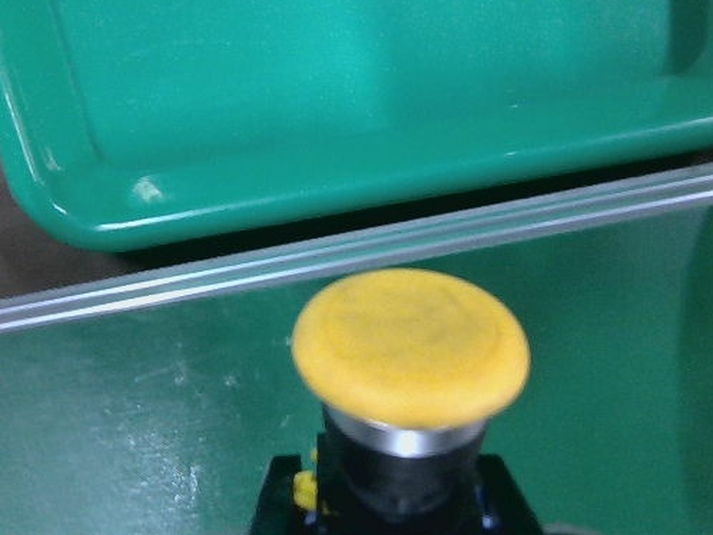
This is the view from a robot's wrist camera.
| camera depth of the yellow-capped button at (413, 349) | 12 cm. |
| farther from lens, point (179, 439) or point (254, 138) | Point (254, 138). |
| point (196, 445) depth (from camera) | 19 cm. |
| distance from camera to point (683, 19) | 22 cm. |
